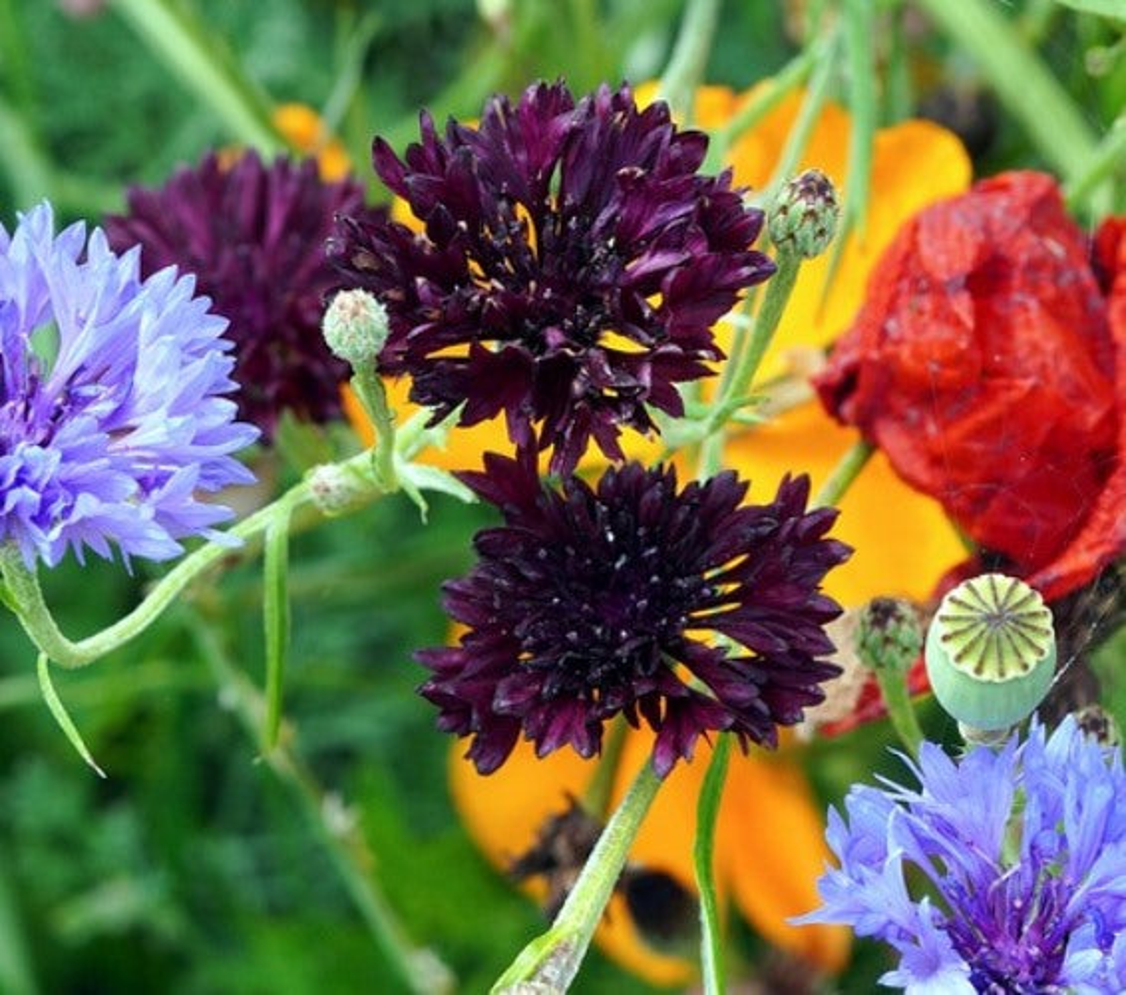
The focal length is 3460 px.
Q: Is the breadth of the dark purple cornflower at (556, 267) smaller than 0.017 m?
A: Nope
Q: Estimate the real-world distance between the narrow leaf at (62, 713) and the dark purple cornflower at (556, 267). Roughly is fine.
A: Straight-line distance, the narrow leaf at (62, 713) to the dark purple cornflower at (556, 267): 0.07 m.
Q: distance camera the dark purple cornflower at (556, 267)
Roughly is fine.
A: The estimated depth of the dark purple cornflower at (556, 267) from the camera is 0.36 m.
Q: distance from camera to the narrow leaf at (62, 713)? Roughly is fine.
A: The narrow leaf at (62, 713) appears at a camera distance of 0.35 m.
